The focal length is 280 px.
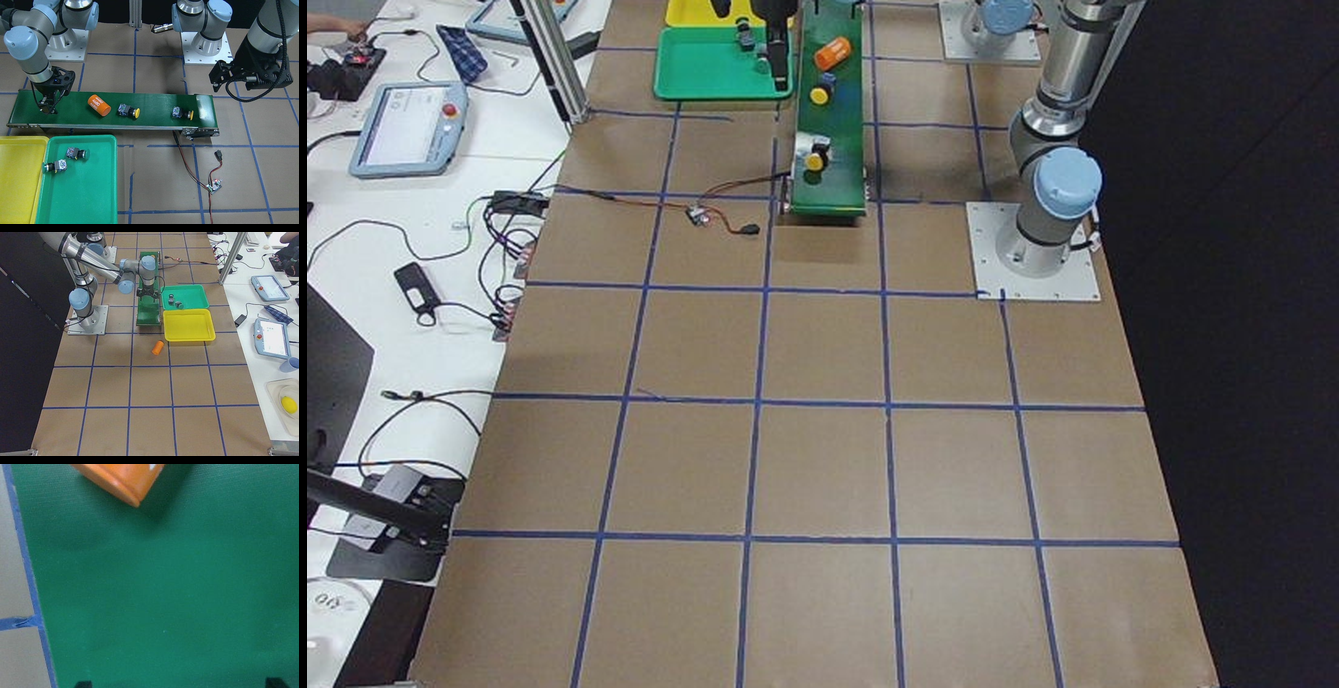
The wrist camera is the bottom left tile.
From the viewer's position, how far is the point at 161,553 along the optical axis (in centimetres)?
15.1

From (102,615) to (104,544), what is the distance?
3.9cm

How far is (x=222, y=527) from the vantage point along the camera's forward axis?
14.8cm

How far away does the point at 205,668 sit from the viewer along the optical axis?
15.6 centimetres

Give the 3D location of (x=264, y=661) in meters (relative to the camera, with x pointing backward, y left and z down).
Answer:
(-0.154, -0.063, 0.047)

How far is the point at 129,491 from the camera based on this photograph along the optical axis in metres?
0.120

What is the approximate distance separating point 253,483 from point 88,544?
0.091 metres

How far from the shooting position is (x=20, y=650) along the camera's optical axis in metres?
0.234

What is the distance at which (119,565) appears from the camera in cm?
15.3

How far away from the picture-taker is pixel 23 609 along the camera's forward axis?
23.0 centimetres

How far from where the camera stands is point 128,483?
11.7 centimetres

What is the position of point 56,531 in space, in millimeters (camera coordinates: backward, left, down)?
(-153, 49, -24)

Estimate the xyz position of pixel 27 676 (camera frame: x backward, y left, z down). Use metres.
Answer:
(-0.236, 0.101, 0.083)

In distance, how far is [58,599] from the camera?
156 millimetres

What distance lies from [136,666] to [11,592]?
13.1 cm

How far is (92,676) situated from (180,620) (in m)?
0.059

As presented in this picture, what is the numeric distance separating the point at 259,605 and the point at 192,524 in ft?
0.185

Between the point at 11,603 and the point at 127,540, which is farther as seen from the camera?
the point at 11,603

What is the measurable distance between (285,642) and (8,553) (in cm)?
20.6

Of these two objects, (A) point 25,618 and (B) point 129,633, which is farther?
(A) point 25,618

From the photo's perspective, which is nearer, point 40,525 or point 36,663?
point 40,525
